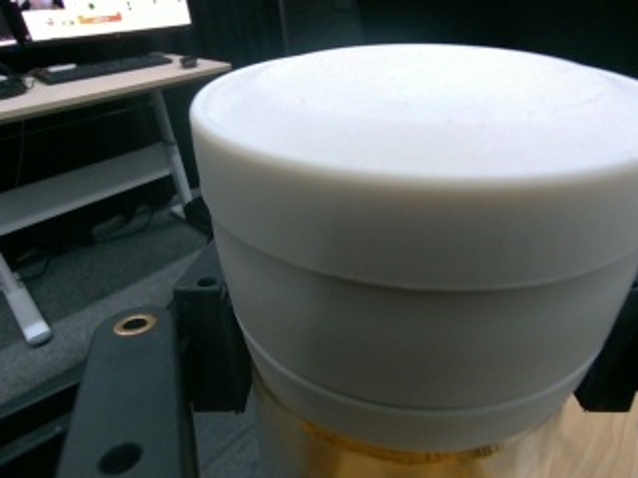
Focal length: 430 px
Would you say point (100, 166) or point (148, 206) is farther from the camera?
=> Point (148, 206) is more distant.
Which is nearest the camera out of the jar located at (435, 228) and point (178, 56)? It may not be in the frame, in which case answer "N/A".
=> It looks like the jar located at (435, 228) is nearer.
Does point (36, 34) fall at a range of less than 3 meters from the camera?
=> yes
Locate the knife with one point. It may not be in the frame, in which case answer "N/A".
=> N/A
